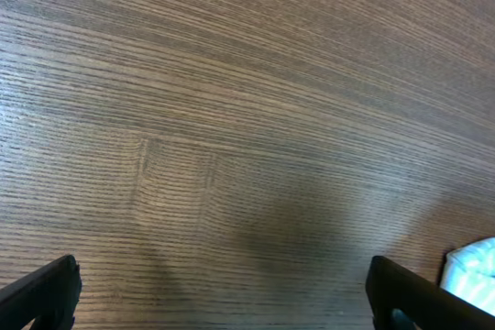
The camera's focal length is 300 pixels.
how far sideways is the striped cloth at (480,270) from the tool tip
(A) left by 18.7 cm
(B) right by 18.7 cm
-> B
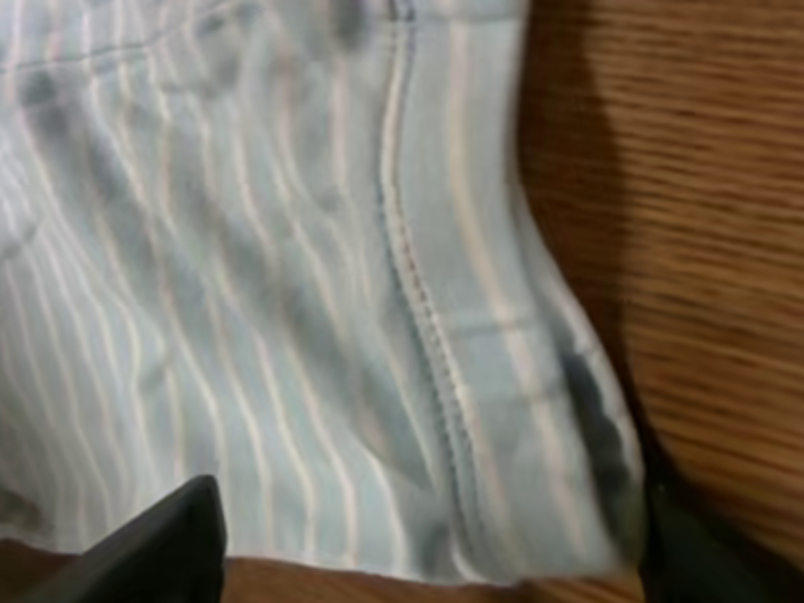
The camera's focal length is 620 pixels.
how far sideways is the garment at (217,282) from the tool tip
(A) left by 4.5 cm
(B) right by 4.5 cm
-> A
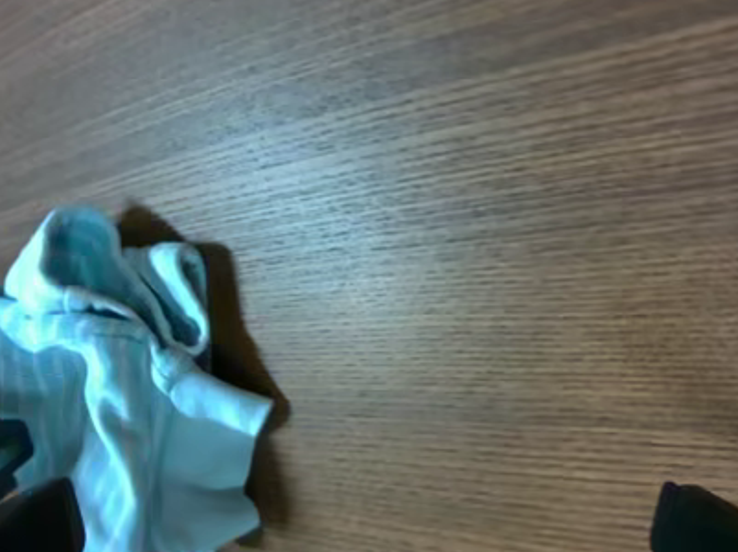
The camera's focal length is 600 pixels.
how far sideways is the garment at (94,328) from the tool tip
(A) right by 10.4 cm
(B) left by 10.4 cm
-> B
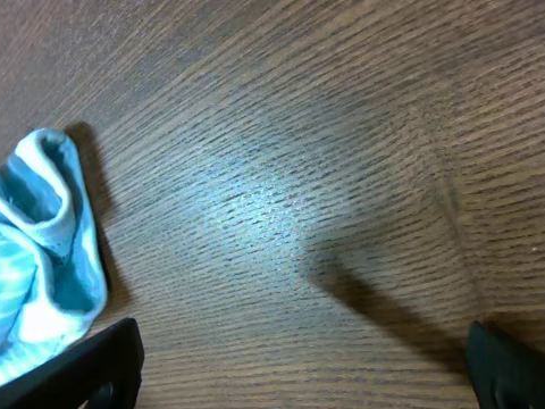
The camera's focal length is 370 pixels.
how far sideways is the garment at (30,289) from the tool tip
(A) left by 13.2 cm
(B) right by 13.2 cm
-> A
